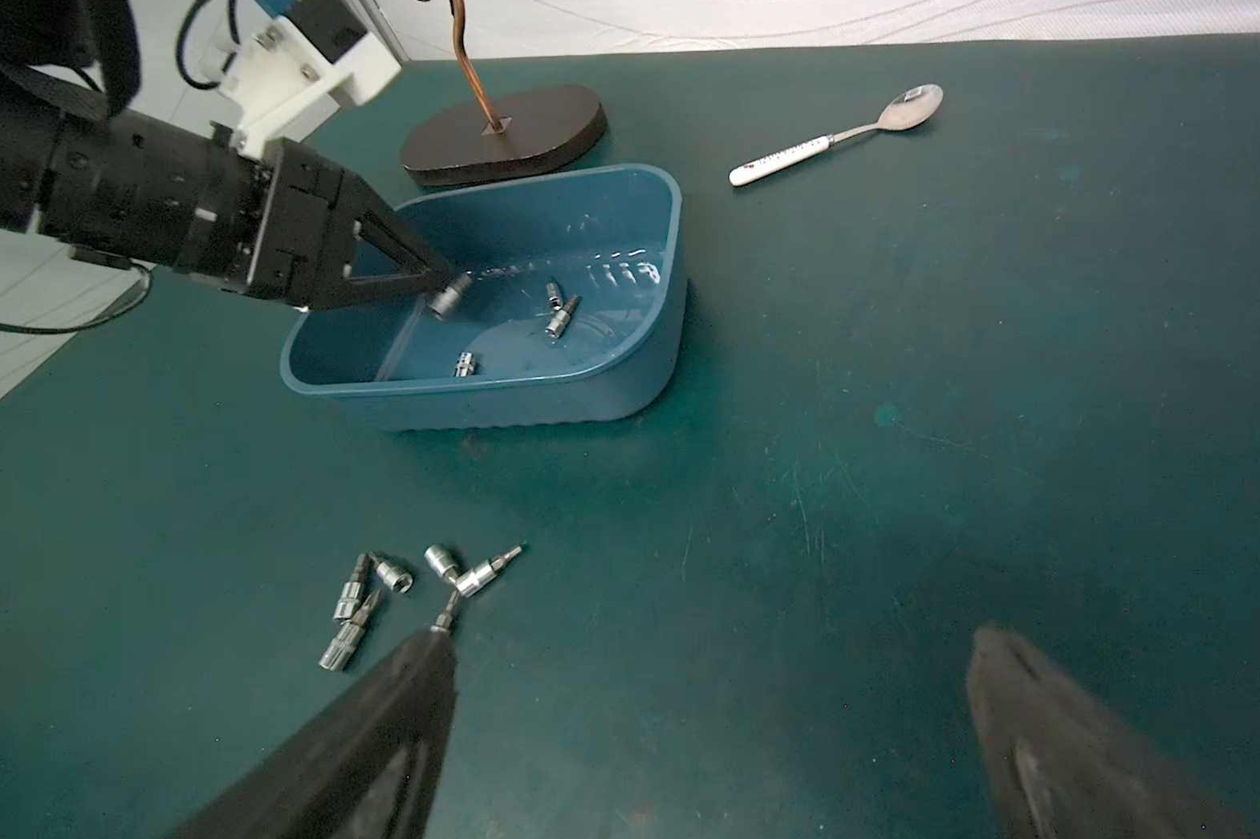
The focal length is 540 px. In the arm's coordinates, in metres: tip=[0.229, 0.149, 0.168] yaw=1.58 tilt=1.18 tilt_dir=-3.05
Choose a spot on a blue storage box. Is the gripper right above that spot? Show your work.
Blue storage box: pixel (587, 227)
Where the gripper would land: (789, 780)
Error right in the image ~ -0.120 m
Error up in the image ~ 0.323 m
Image right, in the arm's axes = (cos(yaw), sin(yaw)) = (cos(1.58), sin(1.58)) = (-0.009, 1.000)
Image up, in the arm's axes = (-sin(yaw), cos(yaw)) = (-1.000, -0.009)
Move = error right * image right + error up * image up = -0.120 * (-0.009, 1.000) + 0.323 * (-1.000, -0.009) = (-0.322, -0.123) m
Target = tip + move = (0.229, 0.149) + (-0.322, -0.123) = (-0.093, 0.026) m
Length of the move = sqrt((-0.322)**2 + (-0.123)**2) = 0.345 m
Lined up (within 0.02 m)? 0.345 >= 0.02, so no
